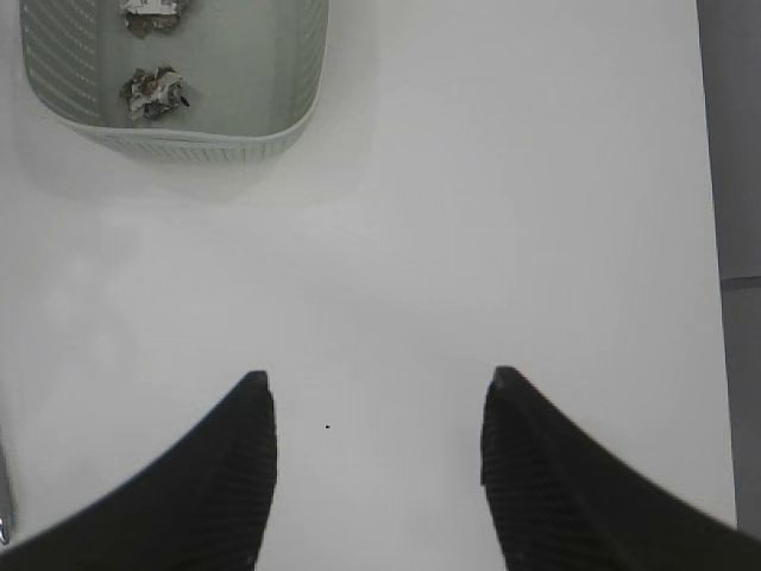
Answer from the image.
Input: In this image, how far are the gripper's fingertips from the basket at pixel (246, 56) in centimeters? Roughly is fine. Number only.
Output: 34
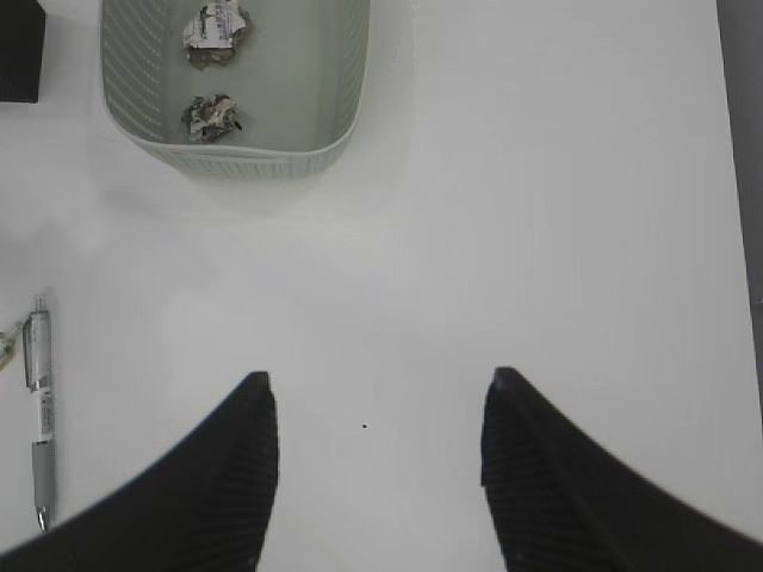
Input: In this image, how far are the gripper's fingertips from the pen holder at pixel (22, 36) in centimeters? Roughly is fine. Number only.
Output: 41
